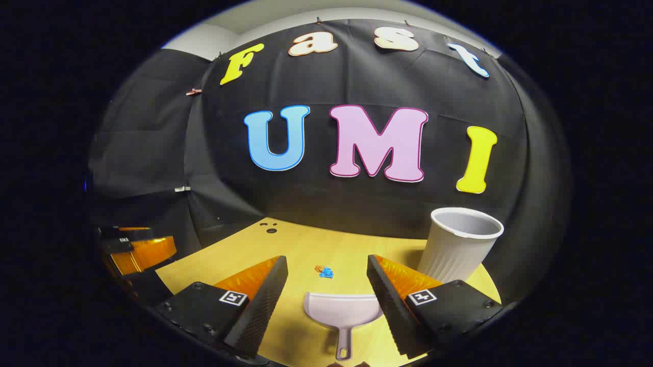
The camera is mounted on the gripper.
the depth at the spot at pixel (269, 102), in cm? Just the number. 62.8
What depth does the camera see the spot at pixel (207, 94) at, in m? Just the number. 0.618
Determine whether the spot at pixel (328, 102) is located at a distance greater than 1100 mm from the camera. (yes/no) No
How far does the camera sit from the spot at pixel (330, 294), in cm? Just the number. 36.4
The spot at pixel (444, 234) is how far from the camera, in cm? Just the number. 30.5
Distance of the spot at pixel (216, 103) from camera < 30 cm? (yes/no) No
